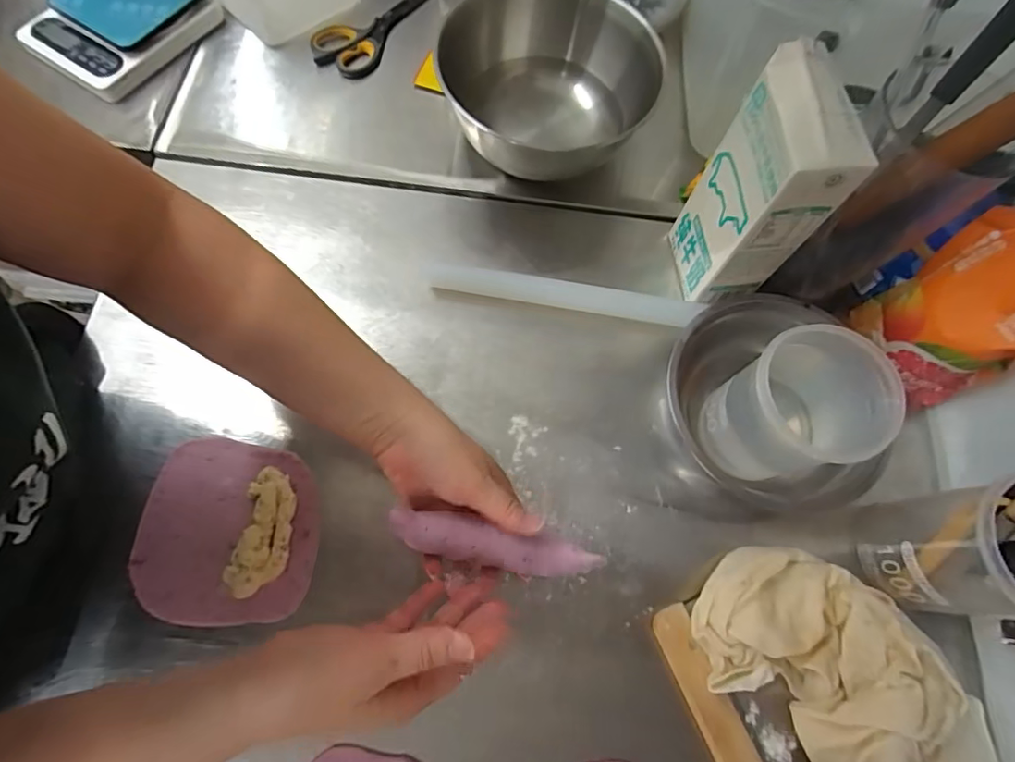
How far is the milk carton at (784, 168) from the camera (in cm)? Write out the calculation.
Opposite edges: (831, 56), (682, 296)
True span ≈ 23.9 cm
Apparent span = √((831 − 682)² + (296 − 56)²) = 282 px
Focal length ≈ 520 px
Distance = focal length × true span ÷ apparent span = 520 × 23.9 ÷ 282 = 44.1 cm
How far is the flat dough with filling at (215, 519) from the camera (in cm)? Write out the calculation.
Opposite edges: (134, 538), (319, 537)
True span ≈ 15.0 cm
Apparent span = √((319 − 134)² + (538 − 537)²) = 185 px
Distance = focal length × true span ÷ apparent span = 520 × 15.0 ÷ 185 = 42.2 cm
